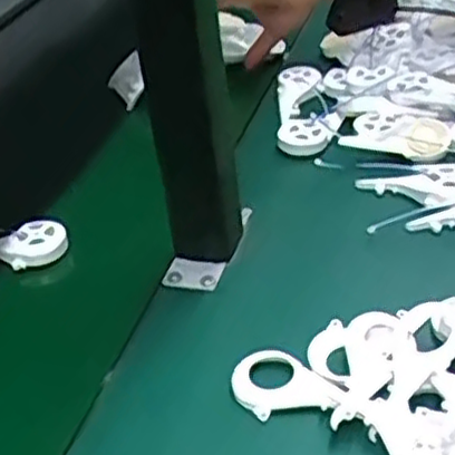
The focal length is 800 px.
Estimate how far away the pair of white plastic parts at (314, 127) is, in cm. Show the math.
Endpoints: (309, 65), (309, 156)
True span ≈ 8.5 cm
Span in pixels = 156 − 65 = 91 px
Distance from the camera = focal length × true span ÷ span in pixels = 800 × 8.5 ÷ 91 = 74.7 cm
